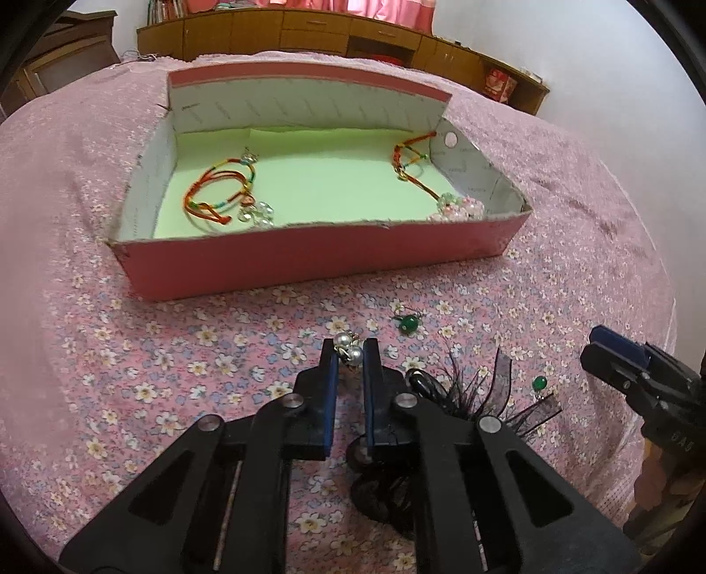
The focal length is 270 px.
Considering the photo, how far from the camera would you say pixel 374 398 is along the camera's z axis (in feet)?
0.267

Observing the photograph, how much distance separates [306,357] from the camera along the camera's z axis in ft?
0.424

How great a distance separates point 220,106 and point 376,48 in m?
2.296

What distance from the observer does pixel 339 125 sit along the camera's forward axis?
0.234 m

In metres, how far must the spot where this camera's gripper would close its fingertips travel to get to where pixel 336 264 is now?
0.046

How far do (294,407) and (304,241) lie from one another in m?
0.070

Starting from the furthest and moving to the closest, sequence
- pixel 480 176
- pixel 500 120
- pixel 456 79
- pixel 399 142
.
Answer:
1. pixel 456 79
2. pixel 500 120
3. pixel 399 142
4. pixel 480 176

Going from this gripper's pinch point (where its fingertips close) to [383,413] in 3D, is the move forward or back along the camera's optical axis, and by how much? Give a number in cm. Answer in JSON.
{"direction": "back", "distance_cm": 5.6}

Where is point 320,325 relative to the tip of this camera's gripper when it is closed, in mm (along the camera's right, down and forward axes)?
(-14, -12, 9)

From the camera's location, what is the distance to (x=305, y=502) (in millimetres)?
88

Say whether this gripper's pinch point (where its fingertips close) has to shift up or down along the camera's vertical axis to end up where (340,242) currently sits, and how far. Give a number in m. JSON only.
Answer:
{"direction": "up", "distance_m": 0.053}

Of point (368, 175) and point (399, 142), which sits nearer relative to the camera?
point (368, 175)

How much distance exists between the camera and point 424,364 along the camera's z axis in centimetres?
13.5

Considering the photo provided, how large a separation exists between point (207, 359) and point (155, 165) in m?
0.142

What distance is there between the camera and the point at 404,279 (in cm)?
16.6

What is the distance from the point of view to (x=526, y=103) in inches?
57.12

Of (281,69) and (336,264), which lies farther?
(281,69)

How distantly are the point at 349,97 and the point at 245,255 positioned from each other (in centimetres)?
19.0

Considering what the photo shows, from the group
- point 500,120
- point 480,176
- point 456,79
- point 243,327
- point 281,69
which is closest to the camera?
point 243,327

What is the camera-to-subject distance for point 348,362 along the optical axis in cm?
12.4

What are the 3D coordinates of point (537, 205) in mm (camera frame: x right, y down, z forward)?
(232, -94, 264)

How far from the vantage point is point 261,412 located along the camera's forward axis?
0.071 meters

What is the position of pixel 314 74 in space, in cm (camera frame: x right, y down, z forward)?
(-2.8, -17.7, 18.2)

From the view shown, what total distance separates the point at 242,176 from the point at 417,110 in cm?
18.6

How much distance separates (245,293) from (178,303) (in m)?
0.039

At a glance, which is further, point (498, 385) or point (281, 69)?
point (281, 69)

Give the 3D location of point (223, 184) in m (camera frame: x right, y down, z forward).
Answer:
(-0.096, -0.075, 0.185)
